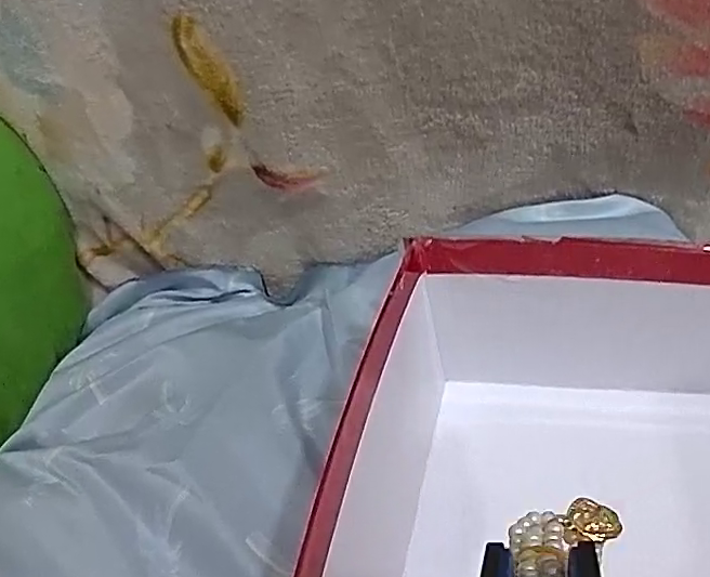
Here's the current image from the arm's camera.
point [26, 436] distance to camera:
39.2 cm
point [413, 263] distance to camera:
27.6 cm
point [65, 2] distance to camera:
32.5 cm
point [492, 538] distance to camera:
26.0 cm
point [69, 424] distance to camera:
37.9 cm
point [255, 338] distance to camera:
37.1 cm
